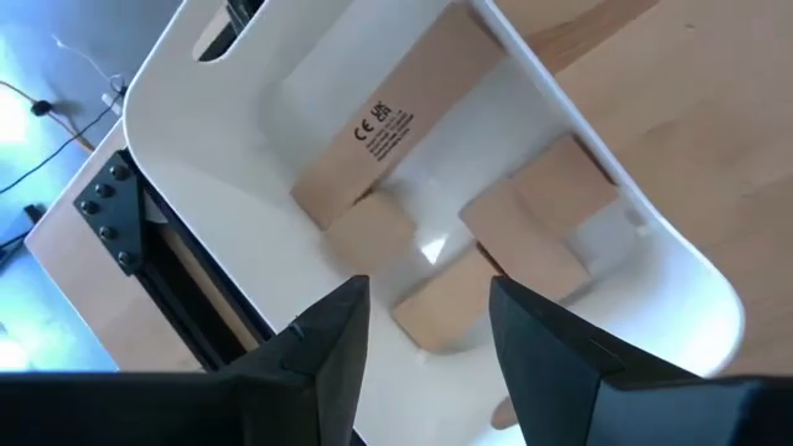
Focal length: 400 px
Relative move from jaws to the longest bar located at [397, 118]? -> Looks like 1.2 cm to the left, 3.9 cm up and 9.8 cm forward.
